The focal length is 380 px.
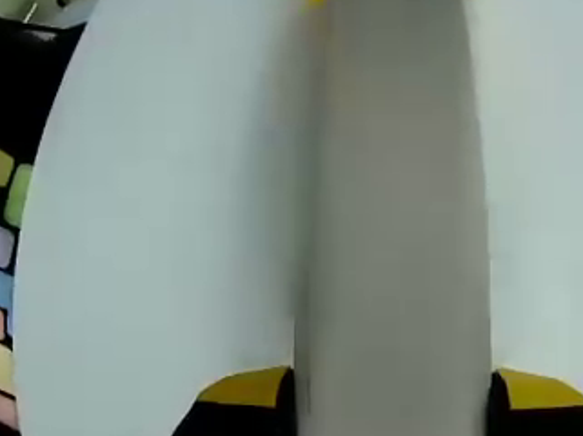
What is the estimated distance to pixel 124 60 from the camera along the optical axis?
0.191 metres

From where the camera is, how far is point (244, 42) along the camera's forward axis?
0.172 metres

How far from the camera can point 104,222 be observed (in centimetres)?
17.3

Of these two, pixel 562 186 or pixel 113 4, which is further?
pixel 113 4

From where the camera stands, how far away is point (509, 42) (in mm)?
139

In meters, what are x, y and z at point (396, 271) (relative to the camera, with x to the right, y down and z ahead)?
(0.025, 0.013, 0.090)

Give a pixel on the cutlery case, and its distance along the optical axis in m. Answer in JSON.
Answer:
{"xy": [385, 222], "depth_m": 0.094}

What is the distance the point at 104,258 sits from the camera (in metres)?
0.169

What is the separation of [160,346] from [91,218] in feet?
0.235

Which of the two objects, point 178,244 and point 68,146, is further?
point 68,146

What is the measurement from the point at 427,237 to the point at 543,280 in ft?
0.227

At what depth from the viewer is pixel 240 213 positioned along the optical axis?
0.507 feet

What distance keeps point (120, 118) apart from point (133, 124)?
0.011 m

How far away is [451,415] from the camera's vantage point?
0.260ft

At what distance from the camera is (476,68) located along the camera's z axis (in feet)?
0.463

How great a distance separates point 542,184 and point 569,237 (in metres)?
0.024

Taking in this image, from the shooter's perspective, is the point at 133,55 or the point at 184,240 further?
the point at 133,55

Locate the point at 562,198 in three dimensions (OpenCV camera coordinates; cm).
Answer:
(10.5, -0.7, 12.3)
